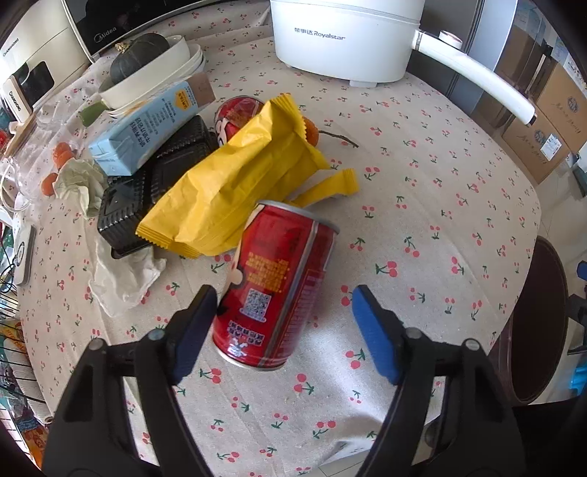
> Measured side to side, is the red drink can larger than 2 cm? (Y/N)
Y
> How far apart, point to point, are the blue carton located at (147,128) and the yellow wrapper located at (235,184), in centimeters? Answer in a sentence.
Measured point to point, the blue carton and the yellow wrapper are 9.0 cm apart.
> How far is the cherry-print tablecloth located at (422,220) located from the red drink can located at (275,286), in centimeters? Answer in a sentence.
The real-world distance between the cherry-print tablecloth and the red drink can is approximately 13.7 cm.
